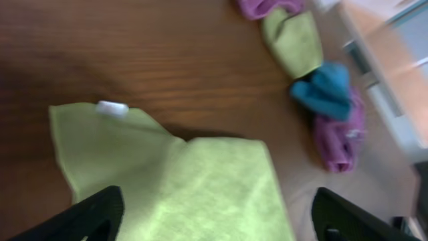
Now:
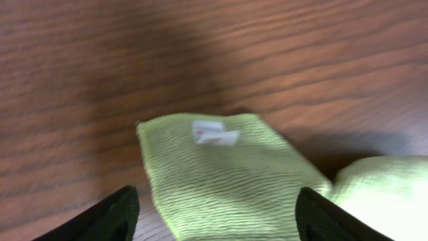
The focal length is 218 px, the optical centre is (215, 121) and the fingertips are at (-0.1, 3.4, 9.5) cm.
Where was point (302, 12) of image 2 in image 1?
[174, 59]
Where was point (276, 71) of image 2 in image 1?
[157, 88]
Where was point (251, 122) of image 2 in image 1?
[137, 112]
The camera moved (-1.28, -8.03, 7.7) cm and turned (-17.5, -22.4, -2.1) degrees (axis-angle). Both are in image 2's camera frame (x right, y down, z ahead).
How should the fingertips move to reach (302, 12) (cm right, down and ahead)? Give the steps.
In image 1: (174, 59)
Lens distortion: small
With the camera's turn undone = (174, 59) rotated by (17.5, 22.4, 2.1) degrees = (265, -24)
Disparity in x = 265 - 302 = -37 px
Pixels from centre = 265 - 215 = 50 px
Depth = (focal length * move right - pixels from centre * move ahead) / disparity = (218 * (-1.28) - 50 * 7.7) / (-37) = (-279.04 - 385) / (-37) = -664.04 / (-37) = 17.9 cm
Right of the camera = (x - centre x) * depth / focal length = (302 - 215) * 17.9 / 218 = 7.1 cm
Down from the camera = (y - centre y) * depth / focal length = (12 - 121) * 17.9 / 218 = -8.9 cm
From the fingertips = (right, down, depth) - fingertips = (7.1, -8.9, 17.9) - (-0.1, 3.4, 9.5) = (7.2, -12.3, 8.4) cm
Between the fingers? no
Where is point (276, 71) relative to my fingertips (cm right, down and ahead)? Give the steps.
In image 1: (157, 88)
Lens distortion: small
With the camera's turn undone = (157, 88) rotated by (17.5, 22.4, 2.1) degrees = (246, 15)
Disparity in y = 15 - 71 = -56 px
Pixels from centre = 15 - 121 = -106 px
Depth = (focal length * move down - pixels from centre * move ahead) / disparity = (218 * (-8.03) - (-106) * 7.7) / (-56) = (-1750.54 - (-816.2)) / (-56) = -934.34 / (-56) = 16.7 cm
Right of the camera = (x - centre x) * depth / focal length = (276 - 215) * 16.7 / 218 = 4.7 cm
Down from the camera = (y - centre y) * depth / focal length = (71 - 121) * 16.7 / 218 = -3.8 cm
From the fingertips = (right, down, depth) - fingertips = (4.7, -3.8, 16.7) - (-0.1, 3.4, 9.5) = (4.8, -7.2, 7.2) cm
Between the fingers? no
